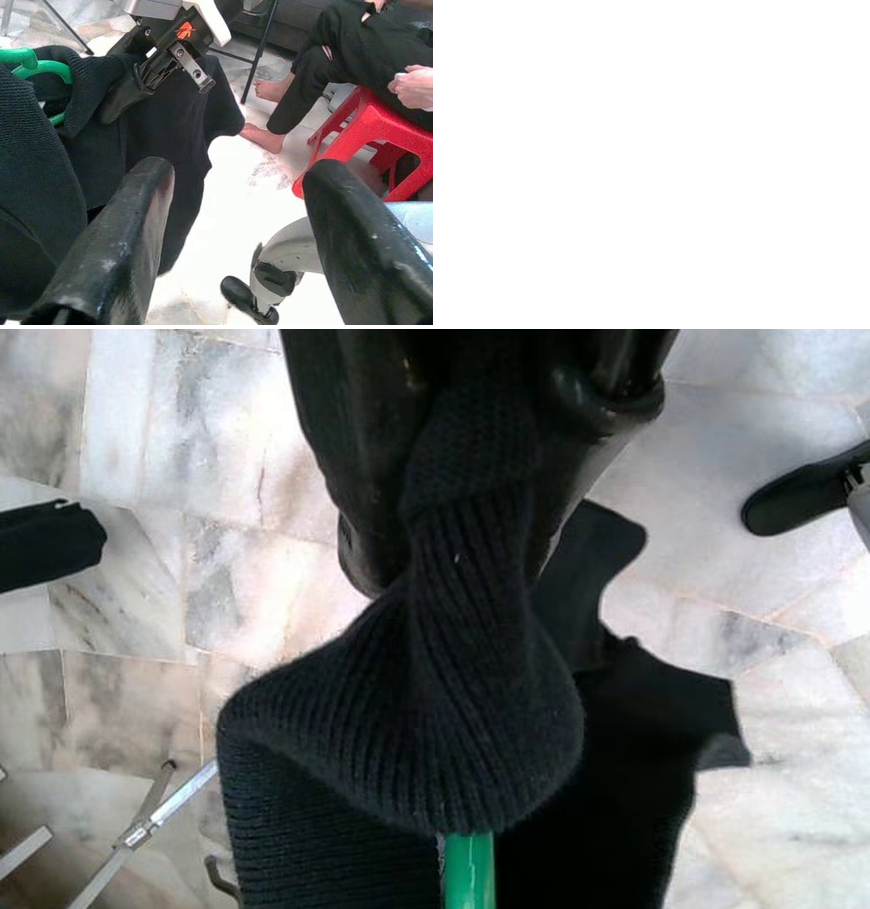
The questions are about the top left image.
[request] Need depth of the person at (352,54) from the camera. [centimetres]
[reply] Approximately 74.8 cm.
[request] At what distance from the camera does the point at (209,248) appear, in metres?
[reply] Approximately 0.873 m.
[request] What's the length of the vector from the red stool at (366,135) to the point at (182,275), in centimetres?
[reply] Approximately 68.8 cm.
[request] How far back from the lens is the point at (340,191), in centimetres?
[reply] Approximately 7.6 cm.
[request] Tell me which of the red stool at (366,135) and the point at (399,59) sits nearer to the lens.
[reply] The point at (399,59).
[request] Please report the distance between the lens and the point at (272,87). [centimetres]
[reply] Approximately 105.1 cm.
